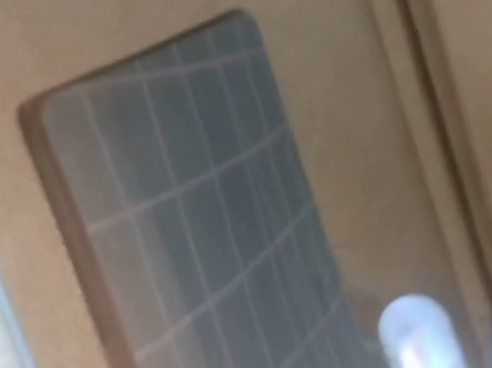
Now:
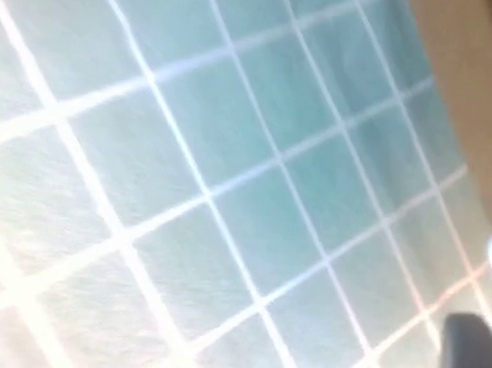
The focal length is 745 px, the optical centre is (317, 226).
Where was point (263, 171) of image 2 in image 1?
out of view
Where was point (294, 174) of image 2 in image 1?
out of view
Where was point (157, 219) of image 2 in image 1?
out of view
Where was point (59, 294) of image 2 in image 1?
out of view
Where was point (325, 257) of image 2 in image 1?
out of view
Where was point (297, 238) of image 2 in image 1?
out of view
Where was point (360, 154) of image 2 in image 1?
out of view
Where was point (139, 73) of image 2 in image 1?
out of view
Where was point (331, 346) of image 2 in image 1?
out of view
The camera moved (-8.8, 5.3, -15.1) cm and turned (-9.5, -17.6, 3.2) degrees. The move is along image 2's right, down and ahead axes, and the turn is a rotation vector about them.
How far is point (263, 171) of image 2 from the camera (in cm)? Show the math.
In image 1: out of view, so can't triangulate
Estimated depth ≈ 30.9 cm
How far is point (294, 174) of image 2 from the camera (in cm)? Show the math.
In image 1: out of view, so can't triangulate
Estimated depth ≈ 31.8 cm
